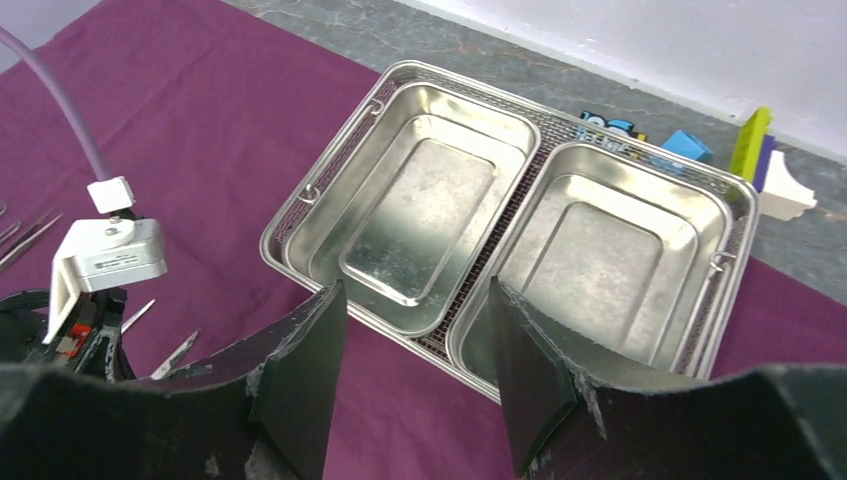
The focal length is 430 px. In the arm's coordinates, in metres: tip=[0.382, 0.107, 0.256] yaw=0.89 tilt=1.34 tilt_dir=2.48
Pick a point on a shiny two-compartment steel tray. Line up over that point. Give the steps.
Shiny two-compartment steel tray: at (621, 250)
Spot straight below the gripper: (444, 386)
Offset right in the image ≈ 0.165 m
Offset up in the image ≈ 0.116 m
Image right, in the arm's axes = (cos(yaw), sin(yaw)) = (cos(0.89), sin(0.89)) = (0.629, 0.777)
Image up, in the arm's axes = (-sin(yaw), cos(yaw)) = (-0.777, 0.629)
Move = offset right × image right + offset up × image up = 0.165 × (0.629, 0.777) + 0.116 × (-0.777, 0.629) = (0.014, 0.201) m
New position = tip + move = (0.382, 0.107) + (0.014, 0.201) = (0.396, 0.308) m
Distance to move = √(0.014² + 0.201²) = 0.201 m
Lined up to begin with (within 0.02 m)? 0.201 ≥ 0.02, so no
